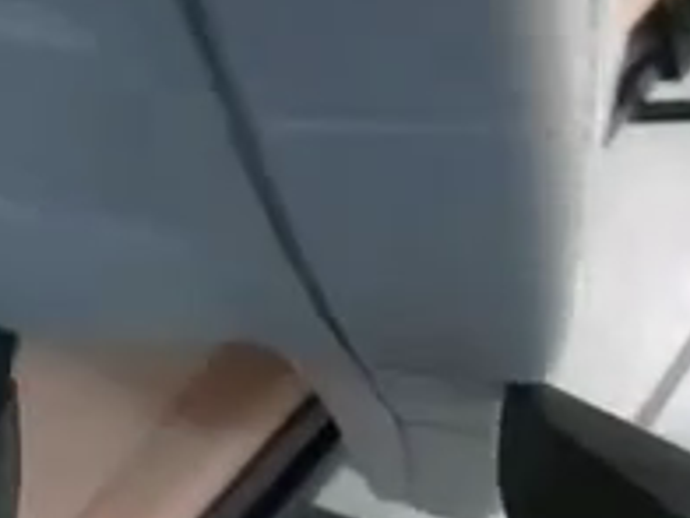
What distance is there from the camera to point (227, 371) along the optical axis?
203mm

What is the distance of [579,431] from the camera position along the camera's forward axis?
9.7cm

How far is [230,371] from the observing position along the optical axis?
0.203 metres

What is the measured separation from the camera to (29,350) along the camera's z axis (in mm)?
169

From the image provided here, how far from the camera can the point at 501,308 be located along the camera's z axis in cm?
10.1

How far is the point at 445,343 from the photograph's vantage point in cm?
10.8

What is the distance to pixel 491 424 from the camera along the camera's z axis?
121mm

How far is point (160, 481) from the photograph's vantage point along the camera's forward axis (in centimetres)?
19.6

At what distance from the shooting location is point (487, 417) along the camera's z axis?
121 millimetres
